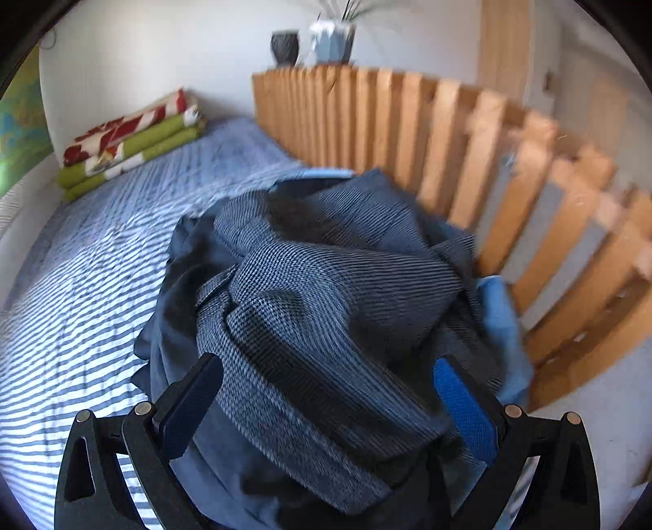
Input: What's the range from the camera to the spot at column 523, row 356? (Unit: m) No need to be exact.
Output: 0.18 m
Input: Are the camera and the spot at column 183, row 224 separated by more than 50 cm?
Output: No
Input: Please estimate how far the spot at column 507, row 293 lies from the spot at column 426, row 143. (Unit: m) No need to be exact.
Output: 0.20 m
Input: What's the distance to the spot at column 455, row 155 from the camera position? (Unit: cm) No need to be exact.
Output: 23 cm
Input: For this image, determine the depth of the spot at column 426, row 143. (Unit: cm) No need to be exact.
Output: 26 cm
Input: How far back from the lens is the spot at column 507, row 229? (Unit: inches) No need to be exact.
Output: 8 in
